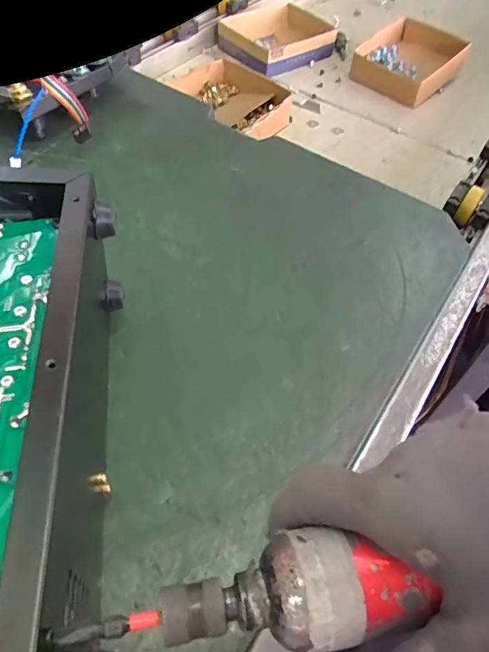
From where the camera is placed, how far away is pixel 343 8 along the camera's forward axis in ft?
3.367

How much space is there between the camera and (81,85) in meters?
0.533

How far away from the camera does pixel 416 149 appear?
2.371 ft

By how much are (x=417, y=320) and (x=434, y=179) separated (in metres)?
0.350

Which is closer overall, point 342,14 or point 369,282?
point 369,282

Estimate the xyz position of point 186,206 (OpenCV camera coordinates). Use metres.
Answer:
(-0.056, -0.116, 0.475)

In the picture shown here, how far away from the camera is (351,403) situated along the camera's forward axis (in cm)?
36.2

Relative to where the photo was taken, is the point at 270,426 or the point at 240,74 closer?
the point at 270,426

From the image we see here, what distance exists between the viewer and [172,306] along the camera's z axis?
407mm

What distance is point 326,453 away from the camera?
0.336 meters

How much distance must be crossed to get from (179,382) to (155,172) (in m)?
0.248

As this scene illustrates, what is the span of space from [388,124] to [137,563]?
28.36 inches

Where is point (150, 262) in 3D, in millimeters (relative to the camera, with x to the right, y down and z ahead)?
(-83, -57, 434)

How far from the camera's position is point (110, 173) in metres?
0.494

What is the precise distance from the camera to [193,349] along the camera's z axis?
0.382 m

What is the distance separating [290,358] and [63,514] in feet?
0.628

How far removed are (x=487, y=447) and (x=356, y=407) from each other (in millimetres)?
193

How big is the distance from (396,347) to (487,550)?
26.2 centimetres

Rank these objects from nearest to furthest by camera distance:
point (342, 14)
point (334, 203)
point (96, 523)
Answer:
point (96, 523) < point (334, 203) < point (342, 14)

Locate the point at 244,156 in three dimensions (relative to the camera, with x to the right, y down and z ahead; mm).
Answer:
(0, -183, 526)

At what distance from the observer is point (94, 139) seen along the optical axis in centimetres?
52.5

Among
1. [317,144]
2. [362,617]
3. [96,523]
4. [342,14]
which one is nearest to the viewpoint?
[362,617]

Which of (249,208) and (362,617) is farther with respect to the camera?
(249,208)
